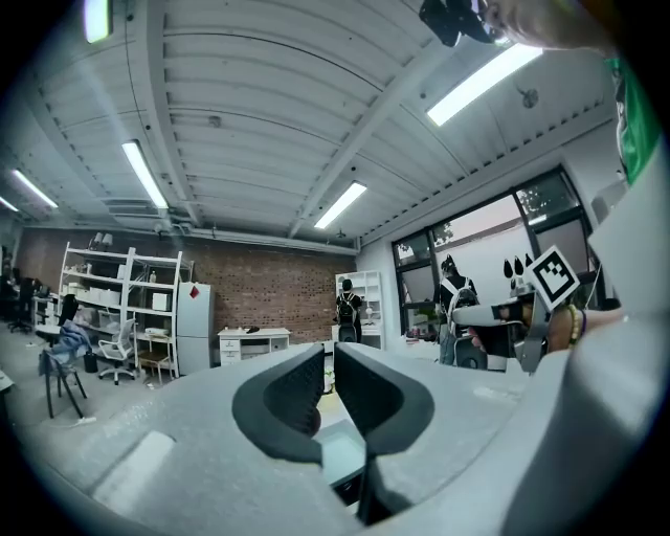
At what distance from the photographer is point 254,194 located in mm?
2262

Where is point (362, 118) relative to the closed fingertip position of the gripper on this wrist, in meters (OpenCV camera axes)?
(0.295, -1.476, 1.085)

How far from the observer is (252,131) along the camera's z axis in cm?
126.0

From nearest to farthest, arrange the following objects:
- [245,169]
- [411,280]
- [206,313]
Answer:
[245,169] → [206,313] → [411,280]

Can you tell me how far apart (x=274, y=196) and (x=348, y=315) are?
2308mm

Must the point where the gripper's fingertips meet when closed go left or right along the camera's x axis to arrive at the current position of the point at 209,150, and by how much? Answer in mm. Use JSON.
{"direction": "left", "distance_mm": 1435}

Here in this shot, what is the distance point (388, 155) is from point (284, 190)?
156.1cm

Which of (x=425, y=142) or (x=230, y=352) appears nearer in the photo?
(x=425, y=142)

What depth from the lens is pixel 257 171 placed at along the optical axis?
1.814 metres

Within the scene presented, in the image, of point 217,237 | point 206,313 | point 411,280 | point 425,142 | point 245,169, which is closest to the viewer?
point 425,142

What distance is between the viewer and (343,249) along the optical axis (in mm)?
3923

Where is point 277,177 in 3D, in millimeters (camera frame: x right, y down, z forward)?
(-744, -1223, 1978)

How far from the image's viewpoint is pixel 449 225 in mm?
2580

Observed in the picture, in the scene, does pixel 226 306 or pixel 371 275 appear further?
pixel 371 275

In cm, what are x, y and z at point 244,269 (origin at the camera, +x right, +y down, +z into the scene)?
(-181.1, 9.1, 305.6)

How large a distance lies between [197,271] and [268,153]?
2.601 m

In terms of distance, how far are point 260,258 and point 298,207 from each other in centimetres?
141.1

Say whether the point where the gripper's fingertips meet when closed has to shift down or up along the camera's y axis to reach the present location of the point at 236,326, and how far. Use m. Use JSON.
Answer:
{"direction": "down", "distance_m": 1.152}

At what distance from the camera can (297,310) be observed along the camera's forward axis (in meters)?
3.432

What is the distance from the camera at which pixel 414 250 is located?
3.254 m

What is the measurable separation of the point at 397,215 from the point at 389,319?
225.7cm

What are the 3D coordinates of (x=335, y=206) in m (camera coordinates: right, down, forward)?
(0.056, -0.825, 2.150)

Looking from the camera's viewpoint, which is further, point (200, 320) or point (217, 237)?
point (217, 237)

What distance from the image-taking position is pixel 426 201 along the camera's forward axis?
2540 mm

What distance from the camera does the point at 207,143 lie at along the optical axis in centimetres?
124.9

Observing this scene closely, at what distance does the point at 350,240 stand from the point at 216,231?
323.9cm

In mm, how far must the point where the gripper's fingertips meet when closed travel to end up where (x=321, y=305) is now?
3760
